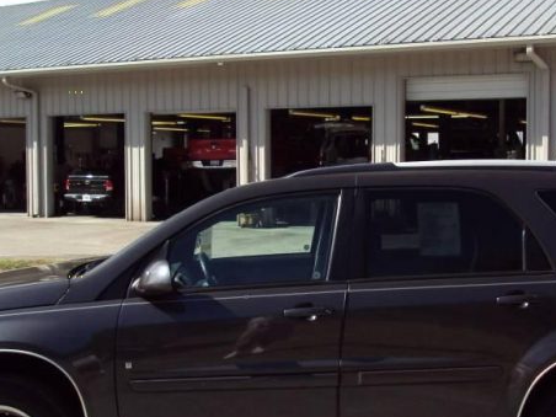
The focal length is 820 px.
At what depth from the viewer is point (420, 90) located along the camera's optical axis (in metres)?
17.6

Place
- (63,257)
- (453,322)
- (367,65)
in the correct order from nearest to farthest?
(453,322), (63,257), (367,65)

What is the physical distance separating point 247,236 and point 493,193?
4.42 feet

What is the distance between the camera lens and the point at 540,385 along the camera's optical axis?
4.01 meters

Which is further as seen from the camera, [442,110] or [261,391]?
[442,110]

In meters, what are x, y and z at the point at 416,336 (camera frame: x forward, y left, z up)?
(3.99, -0.68, -0.62)

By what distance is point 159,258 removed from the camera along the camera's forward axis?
4.17 meters

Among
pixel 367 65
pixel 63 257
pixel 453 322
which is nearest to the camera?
pixel 453 322

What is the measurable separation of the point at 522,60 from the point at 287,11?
7414 mm

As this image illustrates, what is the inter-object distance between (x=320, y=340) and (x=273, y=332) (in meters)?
0.23

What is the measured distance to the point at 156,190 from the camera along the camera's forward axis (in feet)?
75.4

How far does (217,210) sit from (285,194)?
0.37 meters

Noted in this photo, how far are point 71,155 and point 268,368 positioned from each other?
2421 cm

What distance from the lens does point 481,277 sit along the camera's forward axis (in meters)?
4.07

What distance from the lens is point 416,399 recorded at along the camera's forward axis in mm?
3987

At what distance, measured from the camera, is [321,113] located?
20.5 metres

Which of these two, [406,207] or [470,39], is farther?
[470,39]

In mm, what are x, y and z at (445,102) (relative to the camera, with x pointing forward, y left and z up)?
(18799, -3863, 2433)

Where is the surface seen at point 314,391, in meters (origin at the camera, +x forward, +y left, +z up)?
(3.99, -0.18, -0.89)

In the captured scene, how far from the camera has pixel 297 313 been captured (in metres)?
4.00

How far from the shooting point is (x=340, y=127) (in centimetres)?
2025

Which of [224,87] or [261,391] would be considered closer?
[261,391]

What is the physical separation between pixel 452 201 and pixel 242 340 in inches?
50.7
